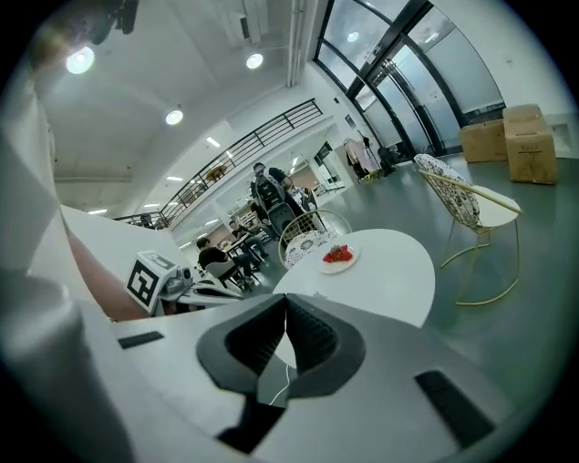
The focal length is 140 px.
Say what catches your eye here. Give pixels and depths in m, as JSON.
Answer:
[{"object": "plate", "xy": [339, 267], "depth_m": 0.403}]

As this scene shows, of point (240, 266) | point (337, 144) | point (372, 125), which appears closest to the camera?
point (240, 266)

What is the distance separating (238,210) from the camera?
4.951 metres

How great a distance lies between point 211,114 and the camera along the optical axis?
363.8 centimetres

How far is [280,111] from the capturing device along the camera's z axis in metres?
3.994

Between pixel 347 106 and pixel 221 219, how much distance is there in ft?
18.281

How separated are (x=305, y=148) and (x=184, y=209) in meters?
5.229

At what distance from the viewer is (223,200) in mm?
4789

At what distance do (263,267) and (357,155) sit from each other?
4.156 m

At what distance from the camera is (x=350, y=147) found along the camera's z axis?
11.990 ft

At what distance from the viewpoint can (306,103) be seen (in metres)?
3.867

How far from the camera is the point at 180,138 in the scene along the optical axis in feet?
12.120

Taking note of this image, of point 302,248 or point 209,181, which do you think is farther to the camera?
point 209,181

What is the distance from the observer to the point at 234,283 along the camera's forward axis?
248.4cm

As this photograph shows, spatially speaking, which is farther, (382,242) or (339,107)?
(339,107)

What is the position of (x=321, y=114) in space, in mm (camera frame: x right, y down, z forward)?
(1123, -4088, 3877)

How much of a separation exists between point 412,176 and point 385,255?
3.241m

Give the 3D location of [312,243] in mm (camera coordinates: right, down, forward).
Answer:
(174, 94, 1040)
